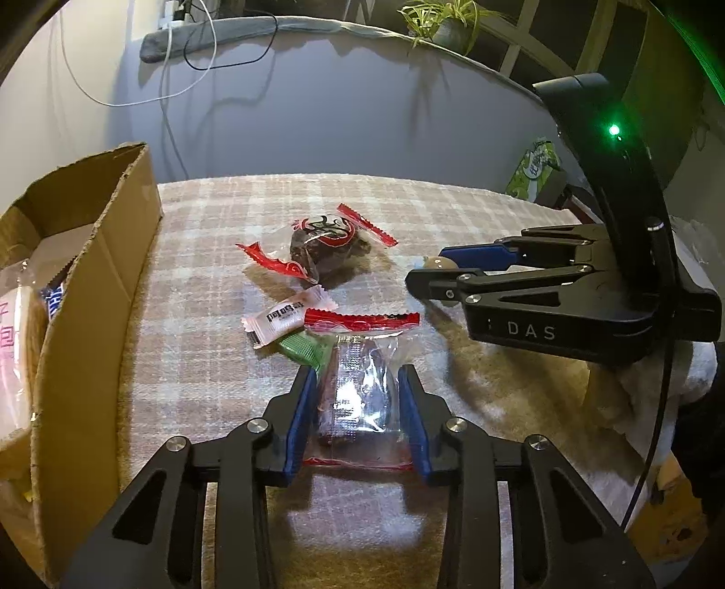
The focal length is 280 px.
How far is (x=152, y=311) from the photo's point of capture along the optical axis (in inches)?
5.16

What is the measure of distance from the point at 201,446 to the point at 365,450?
0.060 metres

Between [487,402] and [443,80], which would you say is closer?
[487,402]

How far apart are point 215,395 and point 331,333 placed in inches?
2.55

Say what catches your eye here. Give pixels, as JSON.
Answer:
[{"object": "cardboard box", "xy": [86, 290]}]

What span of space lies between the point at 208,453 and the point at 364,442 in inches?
2.24

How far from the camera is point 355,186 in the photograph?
249 mm

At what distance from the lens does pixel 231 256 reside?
169 mm

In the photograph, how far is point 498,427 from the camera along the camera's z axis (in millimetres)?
131

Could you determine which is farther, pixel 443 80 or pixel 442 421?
pixel 443 80

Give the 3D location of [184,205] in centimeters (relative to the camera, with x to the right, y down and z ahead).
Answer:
(-14.3, -7.9, 18.9)

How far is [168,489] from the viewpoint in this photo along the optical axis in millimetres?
46

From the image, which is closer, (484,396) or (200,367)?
(200,367)

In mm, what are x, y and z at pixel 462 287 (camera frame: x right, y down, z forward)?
(50, -6, 126)

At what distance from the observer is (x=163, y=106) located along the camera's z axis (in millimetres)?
388

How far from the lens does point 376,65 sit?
45.8 centimetres

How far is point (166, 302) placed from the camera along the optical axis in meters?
0.137

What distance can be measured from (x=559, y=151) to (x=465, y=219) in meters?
0.918
